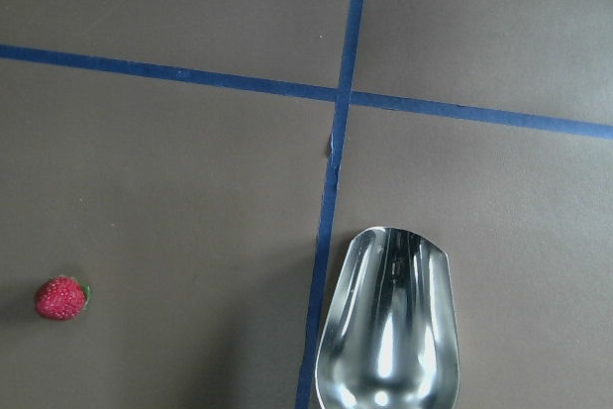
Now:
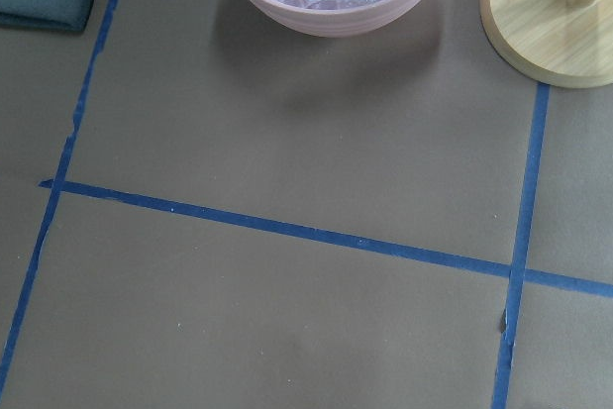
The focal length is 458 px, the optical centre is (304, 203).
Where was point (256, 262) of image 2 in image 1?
[66, 103]
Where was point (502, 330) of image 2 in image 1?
[328, 154]
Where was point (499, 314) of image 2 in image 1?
[325, 139]
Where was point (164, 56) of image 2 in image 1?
out of view
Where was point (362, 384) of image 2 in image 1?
[190, 221]
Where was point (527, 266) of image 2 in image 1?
[353, 89]
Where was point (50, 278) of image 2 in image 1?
out of view
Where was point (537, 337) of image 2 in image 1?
[362, 159]
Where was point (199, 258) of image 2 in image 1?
out of view
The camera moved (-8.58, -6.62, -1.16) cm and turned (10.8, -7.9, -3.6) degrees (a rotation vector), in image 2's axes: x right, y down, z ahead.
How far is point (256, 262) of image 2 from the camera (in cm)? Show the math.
Same point in image 1: (66, 103)
Lens distortion: small
With the camera's turn undone = (66, 103) rotated by (-10.8, 7.9, 3.6) degrees = (149, 182)
Disparity in x = 149 - 256 = -107 px
Pixels from centre = 149 - 304 = -155 px
Depth = (focal length · move right - pixels from centre · move ahead) / disparity = (458 · (-8.58) - (-155) · (-1.16)) / (-107) = (-3929.64 - 179.8) / (-107) = -4109.44 / (-107) = 38.4 cm
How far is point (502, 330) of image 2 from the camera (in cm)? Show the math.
Same point in image 1: (328, 154)
Lens distortion: small
With the camera's turn undone = (328, 154) rotated by (-10.8, 7.9, 3.6) degrees = (393, 244)
Disparity in x = 393 - 502 = -109 px
Pixels from centre = 393 - 304 = 89 px
Depth = (focal length · move right - pixels from centre · move ahead) / disparity = (458 · (-8.58) - 89 · (-1.16)) / (-109) = (-3929.64 - (-103.24)) / (-109) = -3826.4 / (-109) = 35.1 cm
